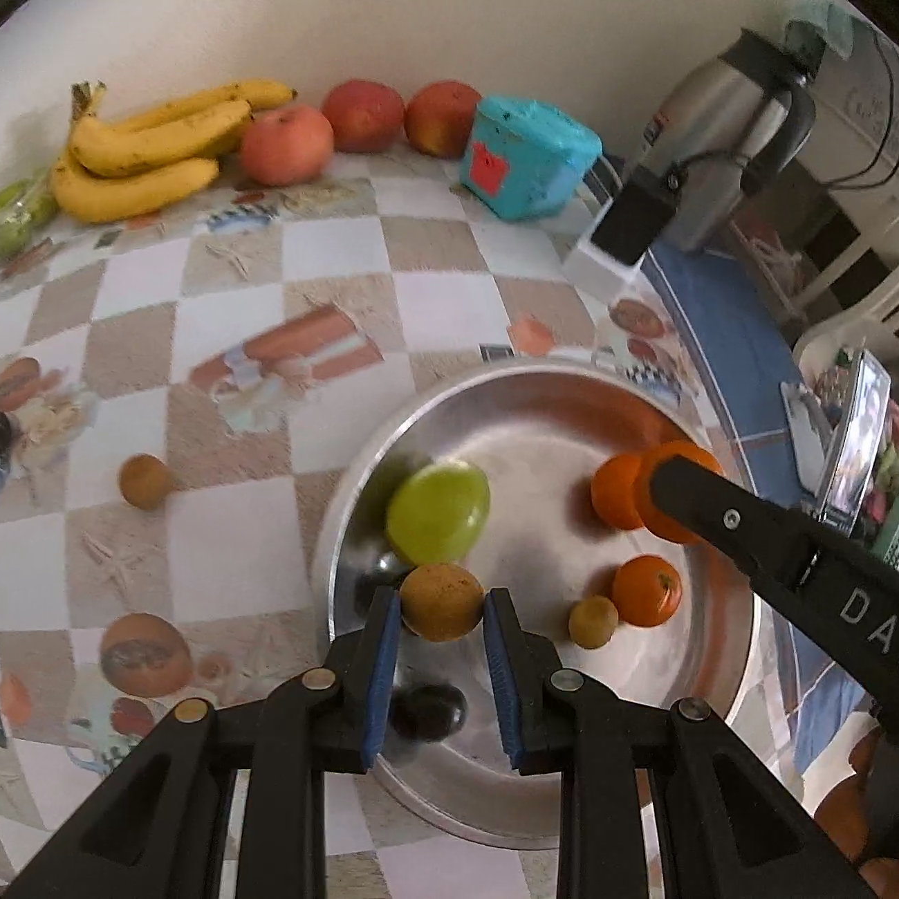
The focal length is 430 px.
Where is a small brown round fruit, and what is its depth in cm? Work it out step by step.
Pixel: (442, 597)
Endpoints: (437, 563), (448, 640)
Size in the image = √((448 − 437)² + (640 − 563)²) = 78 px
True size ≈ 2.4 cm
Distance from the camera = focal length × true size / size in the image = 430 × 2.4 / 78 = 13.2 cm
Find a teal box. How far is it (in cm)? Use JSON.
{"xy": [527, 157], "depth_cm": 22.3}
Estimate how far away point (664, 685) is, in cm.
19.5
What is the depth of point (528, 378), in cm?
20.0
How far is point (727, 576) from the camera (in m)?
0.203
